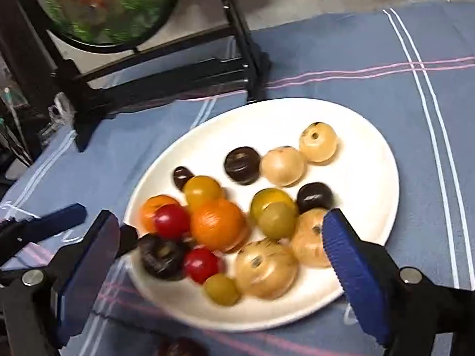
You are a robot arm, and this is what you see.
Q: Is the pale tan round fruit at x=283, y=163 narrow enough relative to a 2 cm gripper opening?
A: No
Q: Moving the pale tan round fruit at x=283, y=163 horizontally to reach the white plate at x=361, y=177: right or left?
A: Right
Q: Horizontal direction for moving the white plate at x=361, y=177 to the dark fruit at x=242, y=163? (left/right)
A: Left
